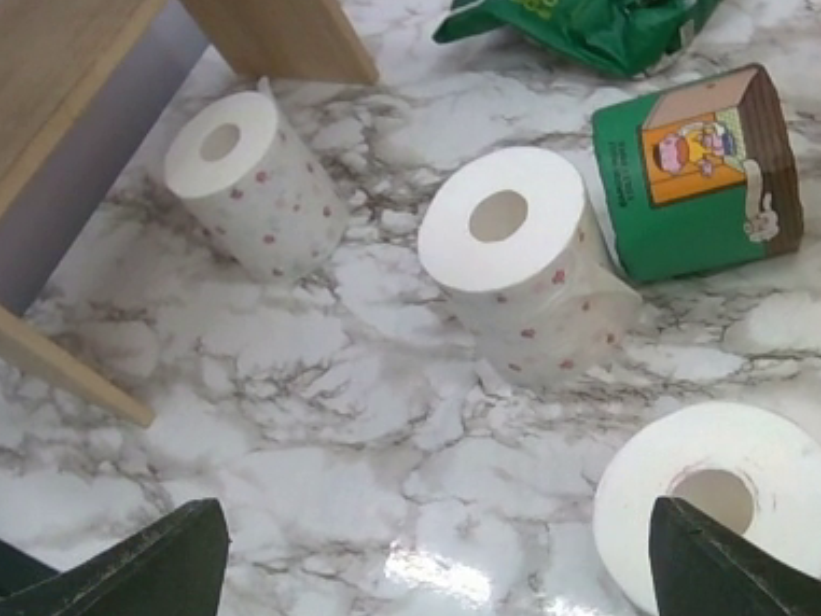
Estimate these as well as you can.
(1) Determine whether the green snack bag at (699, 166) is down or up from the white roll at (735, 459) in the image.
Solution: up
(2) With fingers that open to 5.1 centimeters, is the green snack bag at (699, 166) too wide for the gripper to close around it?
Solution: yes
(3) camera fixed. does the white roll move left or right to get centred horizontally?
Solution: left
